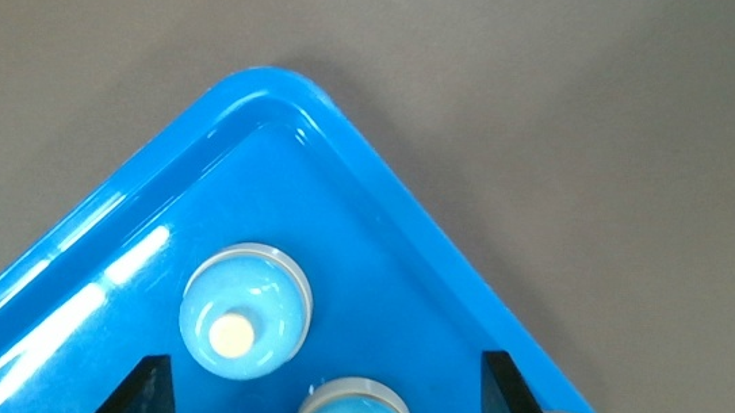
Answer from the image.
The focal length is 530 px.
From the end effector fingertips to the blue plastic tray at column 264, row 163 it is 12.5 cm.
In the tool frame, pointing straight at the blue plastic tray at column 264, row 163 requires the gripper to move up.
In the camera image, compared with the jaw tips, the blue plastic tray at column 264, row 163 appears higher.
